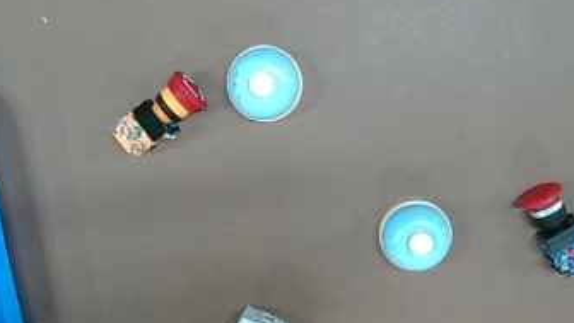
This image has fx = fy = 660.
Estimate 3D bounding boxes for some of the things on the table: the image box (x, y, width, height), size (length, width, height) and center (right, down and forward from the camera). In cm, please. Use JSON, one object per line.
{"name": "blue round cap", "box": [227, 44, 75, 77], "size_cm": [5.9, 5.6, 3.5], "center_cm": [-1.8, -6.6, 56.1]}
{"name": "blue round cap", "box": [379, 200, 74, 72], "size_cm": [6.0, 5.9, 2.6], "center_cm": [11.2, 6.5, 57.3]}

